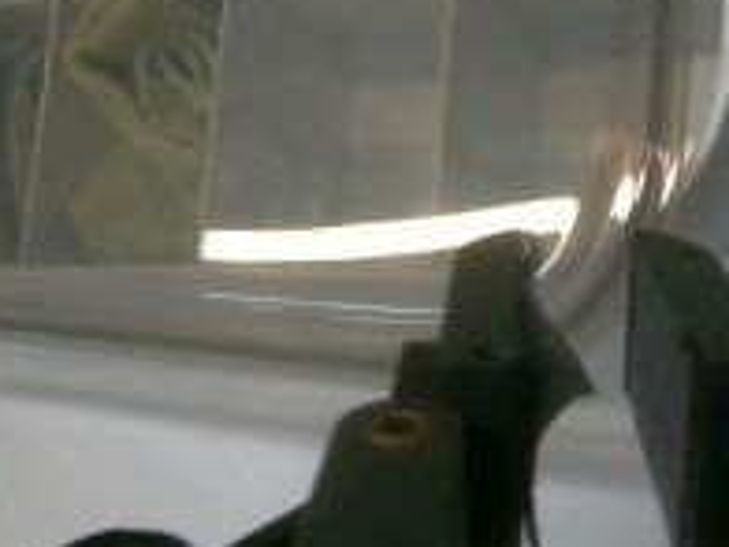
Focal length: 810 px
the surface at x=161, y=39 camera depth - 20.7cm.
depth of the surface at x=217, y=132 - 20.5cm.
range to the surface at x=161, y=407 - 27.8cm.
range to the surface at x=165, y=213 - 21.3cm.
more distant: the surface at x=1, y=500 or the surface at x=9, y=240 - The surface at x=1, y=500.
viewer distance to the surface at x=708, y=288 - 8.4cm.
3D distance between the surface at x=161, y=39 and the surface at x=217, y=132 - 2.7cm.
